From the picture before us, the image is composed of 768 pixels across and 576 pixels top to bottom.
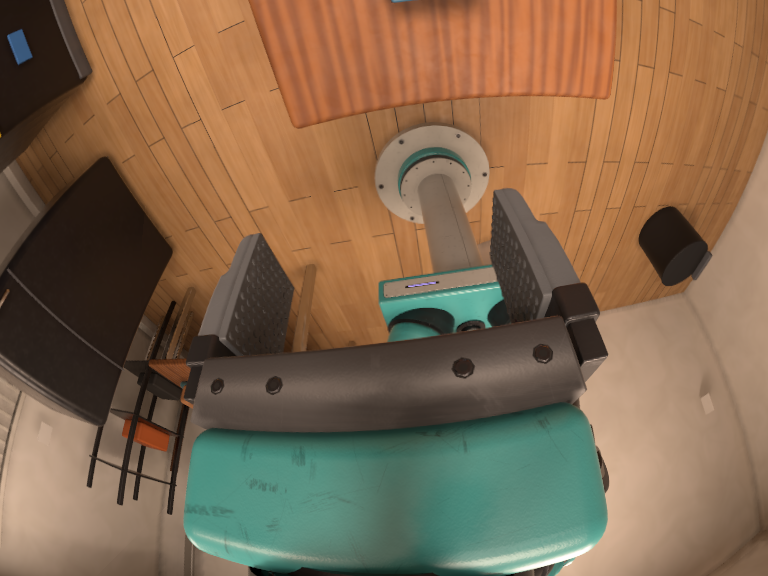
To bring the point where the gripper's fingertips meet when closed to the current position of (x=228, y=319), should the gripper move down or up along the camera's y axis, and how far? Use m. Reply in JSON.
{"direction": "down", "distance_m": 0.029}

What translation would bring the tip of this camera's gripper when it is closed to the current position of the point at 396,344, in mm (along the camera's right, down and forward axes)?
(4, 32, -61)

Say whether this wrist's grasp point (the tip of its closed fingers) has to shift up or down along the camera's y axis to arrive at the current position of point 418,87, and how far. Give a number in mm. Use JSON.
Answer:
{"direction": "up", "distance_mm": 299}

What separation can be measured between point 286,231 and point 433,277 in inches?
43.41

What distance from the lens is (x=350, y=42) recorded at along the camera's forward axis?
0.359 metres

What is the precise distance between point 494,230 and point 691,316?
3.652 m

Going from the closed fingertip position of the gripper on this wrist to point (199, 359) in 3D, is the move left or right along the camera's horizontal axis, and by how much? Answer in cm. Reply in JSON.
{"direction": "left", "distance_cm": 5.6}

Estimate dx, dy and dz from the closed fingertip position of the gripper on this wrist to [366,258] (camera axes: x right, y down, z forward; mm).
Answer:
(-101, -154, 1684)

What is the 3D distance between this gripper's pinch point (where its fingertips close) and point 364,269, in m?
1.763

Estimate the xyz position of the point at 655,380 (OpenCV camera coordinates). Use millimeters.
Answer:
(2307, 786, 1837)

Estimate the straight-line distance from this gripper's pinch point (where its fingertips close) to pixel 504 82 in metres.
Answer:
0.464

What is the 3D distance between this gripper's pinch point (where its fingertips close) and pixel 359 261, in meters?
1.713

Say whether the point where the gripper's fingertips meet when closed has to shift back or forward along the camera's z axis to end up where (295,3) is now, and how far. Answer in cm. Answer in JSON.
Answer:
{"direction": "forward", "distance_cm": 17.1}

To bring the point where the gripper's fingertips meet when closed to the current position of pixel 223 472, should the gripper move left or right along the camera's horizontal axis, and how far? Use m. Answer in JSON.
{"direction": "left", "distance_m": 0.034}

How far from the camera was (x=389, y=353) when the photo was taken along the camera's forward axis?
6.7cm

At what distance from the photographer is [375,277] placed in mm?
1946

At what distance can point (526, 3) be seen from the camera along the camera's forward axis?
0.956 ft

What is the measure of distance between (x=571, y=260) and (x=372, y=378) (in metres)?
2.215

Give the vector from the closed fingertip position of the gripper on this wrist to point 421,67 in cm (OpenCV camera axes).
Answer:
(5.9, -32.2, 26.3)

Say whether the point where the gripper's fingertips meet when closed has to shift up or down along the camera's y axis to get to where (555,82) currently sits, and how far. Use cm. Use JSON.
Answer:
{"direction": "up", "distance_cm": 33.2}
